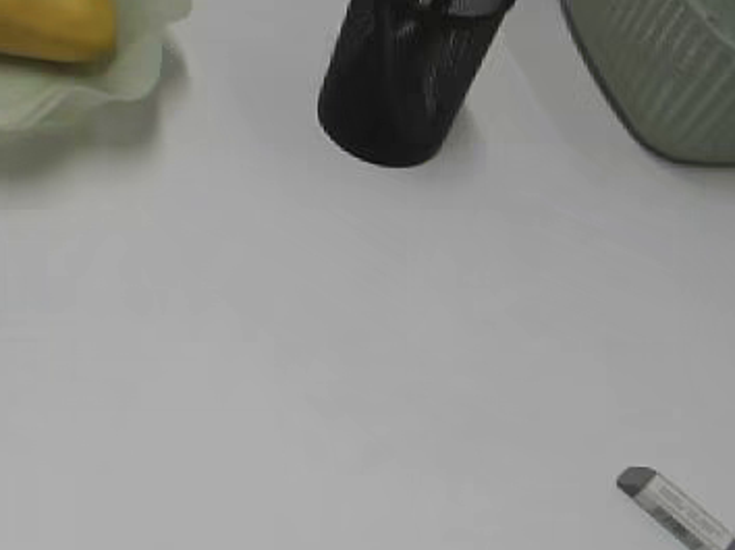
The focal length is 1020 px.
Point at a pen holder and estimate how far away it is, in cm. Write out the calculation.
Pixel: (428, 7)
Edge pixels: (343, 27), (476, 68)
Size in the image = √((476 - 343)² + (68 - 27)²) = 139 px
Actual size ≈ 7.2 cm
Depth = focal length × actual size / size in the image = 1020 × 7.2 / 139 = 52.8 cm
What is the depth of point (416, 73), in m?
0.525
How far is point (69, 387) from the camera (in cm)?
45.0
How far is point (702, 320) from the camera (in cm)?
56.3
